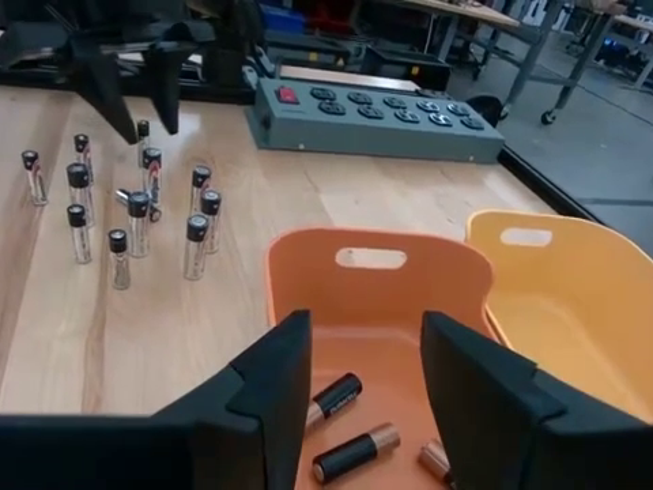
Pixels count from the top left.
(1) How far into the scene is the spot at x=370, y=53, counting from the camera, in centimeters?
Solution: 225.4
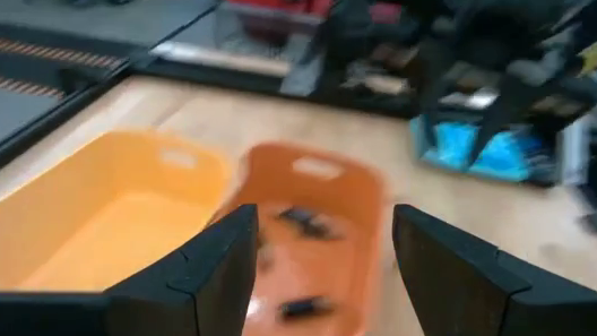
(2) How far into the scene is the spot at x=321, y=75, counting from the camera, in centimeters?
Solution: 64.8
